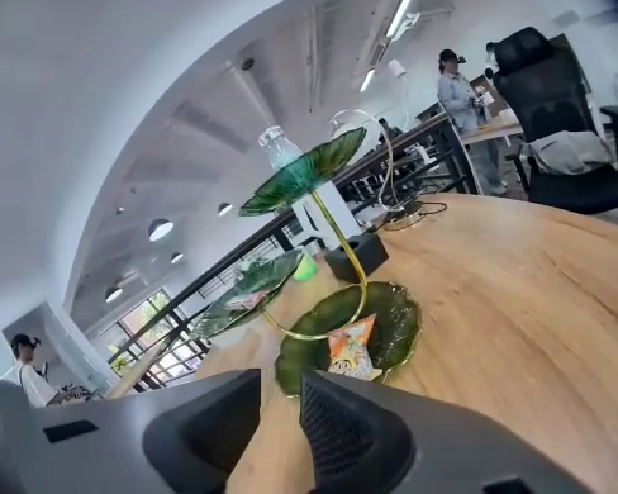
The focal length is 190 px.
In three-dimensional space, how far apart are the spot at pixel (132, 328) and the lowest dish seen at (394, 314)?
a) 158.5 inches
b) 261.0 inches
b) 261.0 inches
In three-dimensional space, how far apart are the spot at pixel (193, 148) and the spot at pixel (346, 289)?
a) 411.9 inches
b) 194.9 inches
c) 92.2 inches
d) 870.3 inches
b) 194.9 inches
In three-dimensional space, how far apart are the spot at pixel (391, 381) and the spot at pixel (155, 124)?
a) 74.2 inches
b) 42.6 inches
a) 74.2 inches
